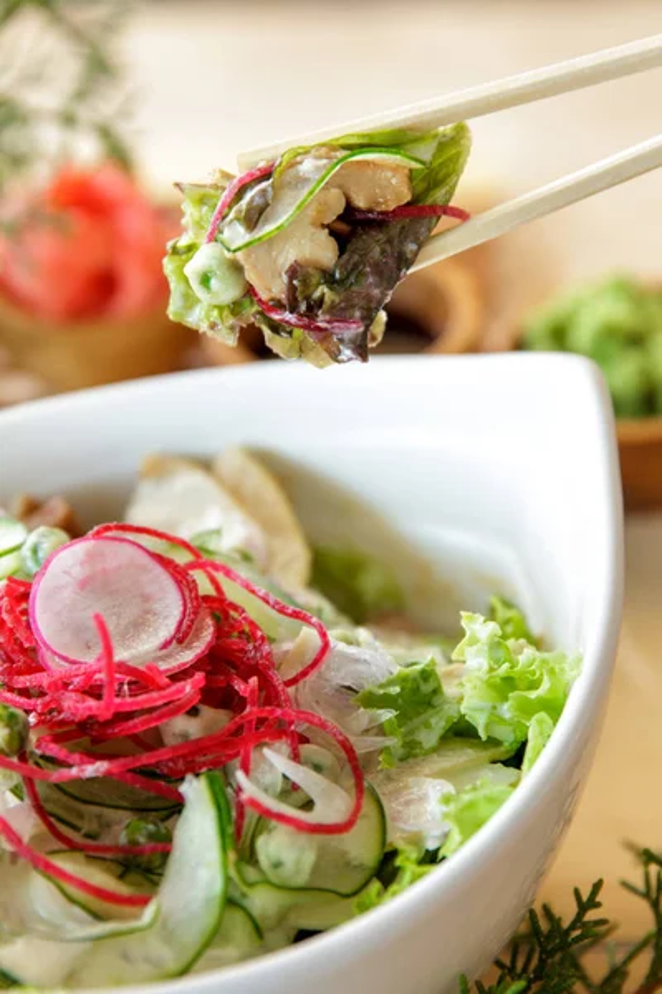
(1) Estimate the true distance between the surface at [278, 764] and the red radish slice @ [106, 595]. Answer in cm. Reply in plain English.
Solution: It comes to 6cm.
(2) dist the cucumber slice @ [174, 900] to the food held by chopsticks @ [313, 241] in cm? Reply in plain English.
Solution: They're about 13cm apart.
(3) Do you think the surface at [558, 419] or the food held by chopsticks is closer to the camera? Reply in plain English.
Solution: The food held by chopsticks sits closer.
(4) Estimate the distance between the camera and the green lettuce leaf @ [508, 681]. Answer in cm. Reply in plain English.
Solution: The green lettuce leaf @ [508, 681] sits about 41cm away.
